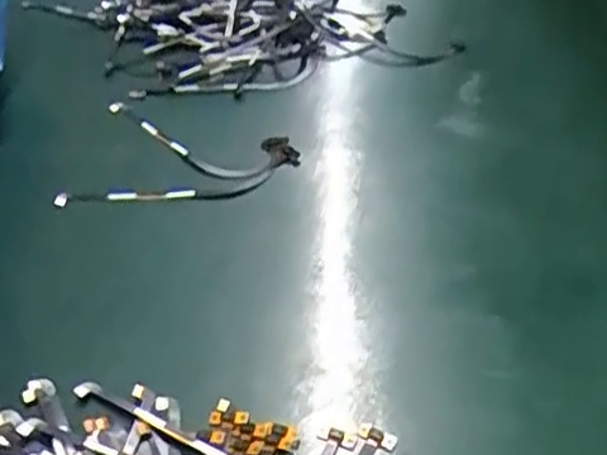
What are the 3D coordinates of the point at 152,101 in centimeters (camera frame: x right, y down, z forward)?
(-6.3, -5.3, 33.0)

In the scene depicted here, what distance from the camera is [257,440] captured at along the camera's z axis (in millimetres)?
207

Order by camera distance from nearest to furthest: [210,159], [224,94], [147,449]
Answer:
1. [147,449]
2. [210,159]
3. [224,94]

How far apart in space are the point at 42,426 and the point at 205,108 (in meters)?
0.15

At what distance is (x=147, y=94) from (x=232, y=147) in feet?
0.19

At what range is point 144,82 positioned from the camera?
0.34 m

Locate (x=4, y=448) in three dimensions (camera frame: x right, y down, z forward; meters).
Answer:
(-0.080, 0.059, 0.211)

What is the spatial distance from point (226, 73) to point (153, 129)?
47mm

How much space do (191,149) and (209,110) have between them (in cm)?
2.8

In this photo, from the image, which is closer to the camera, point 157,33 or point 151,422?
point 151,422

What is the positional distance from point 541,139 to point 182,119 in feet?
0.48

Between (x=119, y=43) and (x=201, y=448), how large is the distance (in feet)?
0.72

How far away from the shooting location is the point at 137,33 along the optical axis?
1.200ft

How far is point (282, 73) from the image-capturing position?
0.34 m

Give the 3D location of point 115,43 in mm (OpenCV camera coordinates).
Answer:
(-87, -85, 364)

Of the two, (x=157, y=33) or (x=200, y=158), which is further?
(x=157, y=33)

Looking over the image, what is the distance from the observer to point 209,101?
1.070 feet

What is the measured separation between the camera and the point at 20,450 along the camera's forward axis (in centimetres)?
20.9

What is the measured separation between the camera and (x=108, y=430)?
0.698 feet

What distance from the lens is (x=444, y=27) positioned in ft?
1.24

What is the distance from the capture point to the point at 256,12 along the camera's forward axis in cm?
36.9

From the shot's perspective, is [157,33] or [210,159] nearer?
[210,159]

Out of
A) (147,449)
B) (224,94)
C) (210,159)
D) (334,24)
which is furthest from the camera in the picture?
(334,24)
